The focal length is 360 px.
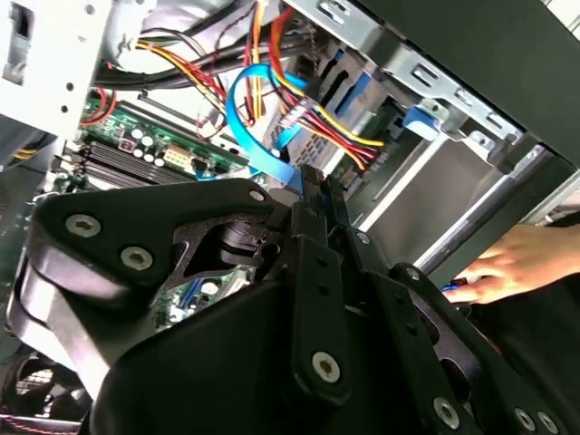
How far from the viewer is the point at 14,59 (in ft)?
0.43

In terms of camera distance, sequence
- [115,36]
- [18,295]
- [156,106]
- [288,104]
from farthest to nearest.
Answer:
[156,106] > [115,36] > [288,104] > [18,295]

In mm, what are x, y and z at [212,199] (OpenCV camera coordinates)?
(-21, -4, 101)

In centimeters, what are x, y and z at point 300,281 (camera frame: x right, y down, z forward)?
(0.3, 1.5, 8.3)

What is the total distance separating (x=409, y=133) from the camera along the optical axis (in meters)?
0.18

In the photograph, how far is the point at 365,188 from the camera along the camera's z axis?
0.650 ft

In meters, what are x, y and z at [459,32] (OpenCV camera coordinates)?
(0.065, -0.070, 0.135)

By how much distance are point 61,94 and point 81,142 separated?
0.550ft

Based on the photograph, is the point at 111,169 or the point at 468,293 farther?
the point at 468,293

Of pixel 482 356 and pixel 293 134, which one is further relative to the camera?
pixel 293 134

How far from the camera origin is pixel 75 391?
326 millimetres

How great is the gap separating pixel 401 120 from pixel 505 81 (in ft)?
0.15

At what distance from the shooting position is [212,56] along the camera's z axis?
0.769 ft

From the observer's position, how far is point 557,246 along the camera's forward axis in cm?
45.0

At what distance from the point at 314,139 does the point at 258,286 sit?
0.16 metres

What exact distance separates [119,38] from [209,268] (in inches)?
7.49

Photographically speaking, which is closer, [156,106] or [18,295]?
[18,295]

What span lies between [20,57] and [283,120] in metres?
0.10

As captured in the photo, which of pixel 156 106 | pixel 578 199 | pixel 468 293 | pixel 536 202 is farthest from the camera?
pixel 578 199

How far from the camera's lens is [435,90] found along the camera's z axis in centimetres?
15.3

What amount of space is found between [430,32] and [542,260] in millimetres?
425

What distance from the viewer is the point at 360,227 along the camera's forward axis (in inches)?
8.44

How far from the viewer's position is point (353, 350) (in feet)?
0.27
